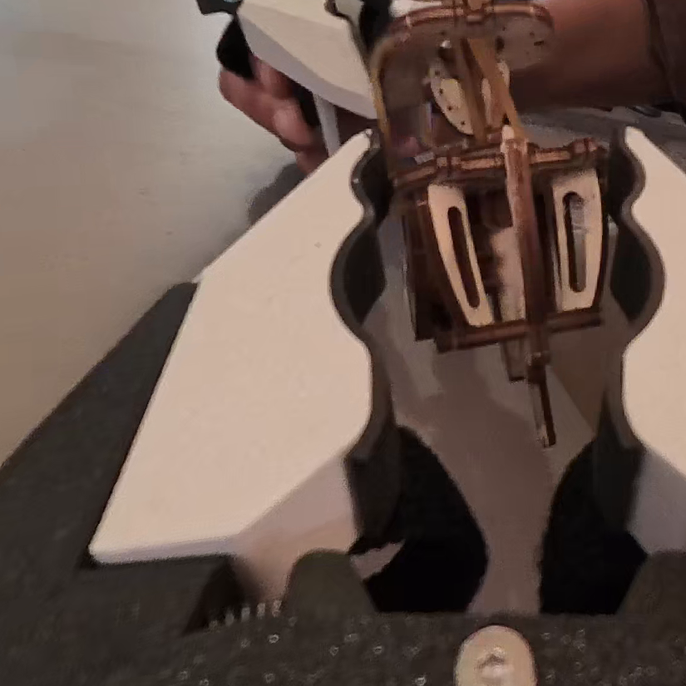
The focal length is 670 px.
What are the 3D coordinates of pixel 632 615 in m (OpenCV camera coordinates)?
(0.025, 0.023, 0.058)

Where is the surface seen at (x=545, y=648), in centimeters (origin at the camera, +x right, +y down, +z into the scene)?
(1.6, 2.3, 5.5)

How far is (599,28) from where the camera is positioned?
35.7 cm

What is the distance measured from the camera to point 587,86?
0.379m

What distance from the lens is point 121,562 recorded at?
0.238 ft

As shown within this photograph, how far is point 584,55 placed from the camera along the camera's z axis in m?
0.365

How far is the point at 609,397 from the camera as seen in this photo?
0.245 feet

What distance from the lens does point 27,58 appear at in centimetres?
32.1

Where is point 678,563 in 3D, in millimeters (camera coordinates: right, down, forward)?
(31, 20, 60)

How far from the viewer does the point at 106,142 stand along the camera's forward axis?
0.293 m

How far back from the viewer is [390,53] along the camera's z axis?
0.132 meters

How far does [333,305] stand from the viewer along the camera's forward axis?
9.3 cm
